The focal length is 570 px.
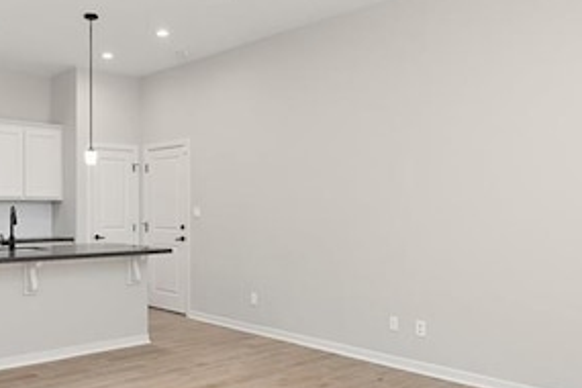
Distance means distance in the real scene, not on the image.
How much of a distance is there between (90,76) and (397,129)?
12.1 ft

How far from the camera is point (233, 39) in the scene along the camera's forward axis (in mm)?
6105

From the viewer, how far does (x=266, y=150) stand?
6006mm

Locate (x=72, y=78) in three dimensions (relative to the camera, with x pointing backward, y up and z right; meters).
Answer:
(-6.95, 1.45, -2.78)

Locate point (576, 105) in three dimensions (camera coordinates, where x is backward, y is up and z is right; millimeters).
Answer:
(-4116, 568, 1839)

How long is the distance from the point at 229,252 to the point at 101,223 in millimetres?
1928

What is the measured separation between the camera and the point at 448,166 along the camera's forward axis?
4.69 m

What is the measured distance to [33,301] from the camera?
14.9 ft

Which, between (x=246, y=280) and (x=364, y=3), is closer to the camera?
(x=364, y=3)

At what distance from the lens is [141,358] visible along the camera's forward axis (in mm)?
4819

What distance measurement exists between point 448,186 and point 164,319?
372 cm

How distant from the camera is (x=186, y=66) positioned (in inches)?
276

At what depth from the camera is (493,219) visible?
14.6 feet

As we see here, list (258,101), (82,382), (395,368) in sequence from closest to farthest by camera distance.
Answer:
1. (82,382)
2. (395,368)
3. (258,101)

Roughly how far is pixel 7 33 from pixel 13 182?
1.90 m

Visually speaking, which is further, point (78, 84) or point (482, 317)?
point (78, 84)

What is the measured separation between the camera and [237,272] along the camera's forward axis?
20.5 ft

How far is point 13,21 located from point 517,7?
14.1 feet

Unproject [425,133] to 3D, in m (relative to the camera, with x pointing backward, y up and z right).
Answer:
(-4.82, 0.47, 1.04)

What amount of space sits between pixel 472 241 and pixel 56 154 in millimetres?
5121

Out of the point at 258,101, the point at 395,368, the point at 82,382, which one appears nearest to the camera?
the point at 82,382

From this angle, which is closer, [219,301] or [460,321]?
[460,321]

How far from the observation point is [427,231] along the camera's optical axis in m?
4.77
